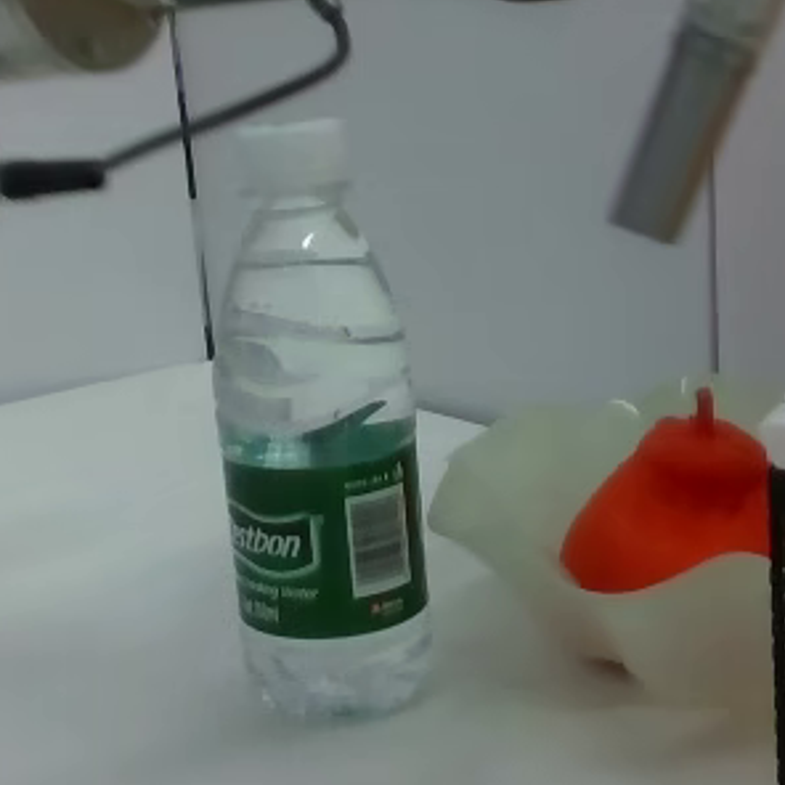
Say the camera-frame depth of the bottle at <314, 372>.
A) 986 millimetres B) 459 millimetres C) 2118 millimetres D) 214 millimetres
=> B
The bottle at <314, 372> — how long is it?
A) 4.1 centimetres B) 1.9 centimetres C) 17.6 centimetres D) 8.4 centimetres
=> C
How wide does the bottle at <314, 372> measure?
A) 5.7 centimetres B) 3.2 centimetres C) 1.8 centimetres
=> A
